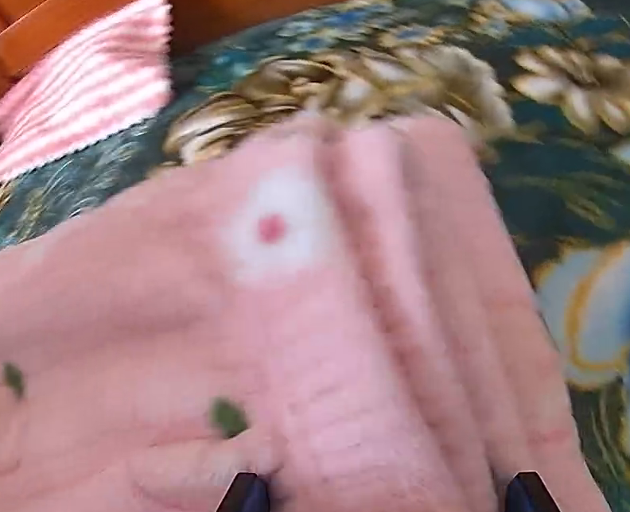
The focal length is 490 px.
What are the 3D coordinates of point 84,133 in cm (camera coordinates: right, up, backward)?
(-18.0, 10.3, -34.9)

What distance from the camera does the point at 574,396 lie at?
0.153 metres

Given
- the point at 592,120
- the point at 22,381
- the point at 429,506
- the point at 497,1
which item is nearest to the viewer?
the point at 429,506

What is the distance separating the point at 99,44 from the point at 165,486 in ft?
1.249

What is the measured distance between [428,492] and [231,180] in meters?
0.101

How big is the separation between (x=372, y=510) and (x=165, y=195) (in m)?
0.111

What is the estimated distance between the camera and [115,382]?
0.440 feet

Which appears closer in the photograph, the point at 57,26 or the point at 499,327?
the point at 499,327

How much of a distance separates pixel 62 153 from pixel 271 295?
0.316 meters

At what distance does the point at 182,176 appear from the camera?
0.508 feet

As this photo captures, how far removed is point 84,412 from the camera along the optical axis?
0.133m

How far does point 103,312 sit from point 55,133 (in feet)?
0.938

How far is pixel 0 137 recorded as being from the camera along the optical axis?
43.1 centimetres

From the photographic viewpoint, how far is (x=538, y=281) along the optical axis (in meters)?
0.185

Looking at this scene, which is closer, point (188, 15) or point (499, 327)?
point (499, 327)

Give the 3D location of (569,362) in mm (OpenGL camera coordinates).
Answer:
(94, -37, -161)

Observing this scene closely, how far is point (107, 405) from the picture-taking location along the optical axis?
131mm

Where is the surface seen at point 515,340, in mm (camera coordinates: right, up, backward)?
(54, -22, -123)

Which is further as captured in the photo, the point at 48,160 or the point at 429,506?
the point at 48,160

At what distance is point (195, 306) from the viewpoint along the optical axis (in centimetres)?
13.4

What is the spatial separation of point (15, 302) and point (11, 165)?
0.937ft

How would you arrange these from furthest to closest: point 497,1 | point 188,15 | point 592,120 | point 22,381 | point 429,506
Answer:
point 188,15 → point 497,1 → point 592,120 → point 22,381 → point 429,506

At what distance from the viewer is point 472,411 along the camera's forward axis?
0.105m
